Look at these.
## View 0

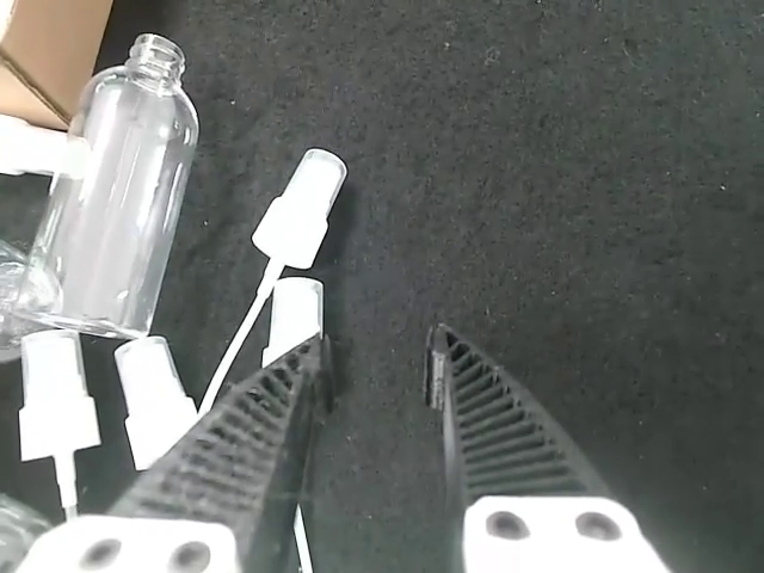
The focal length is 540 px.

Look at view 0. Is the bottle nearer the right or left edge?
left

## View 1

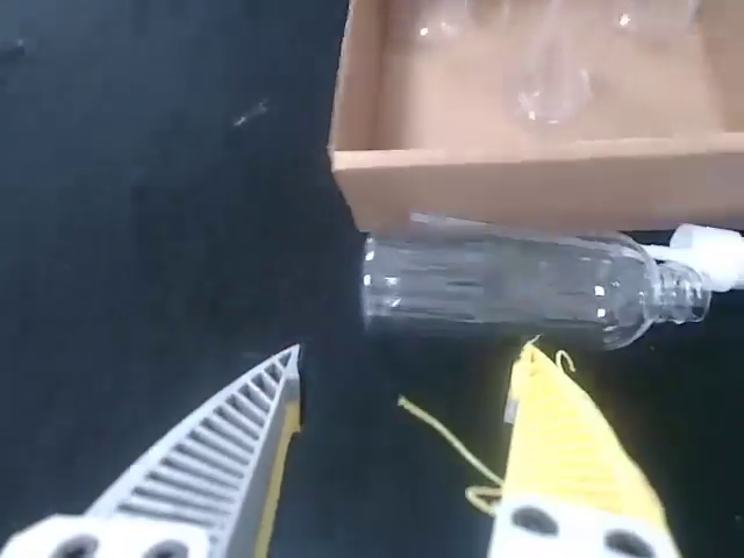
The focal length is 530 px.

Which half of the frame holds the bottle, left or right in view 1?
right

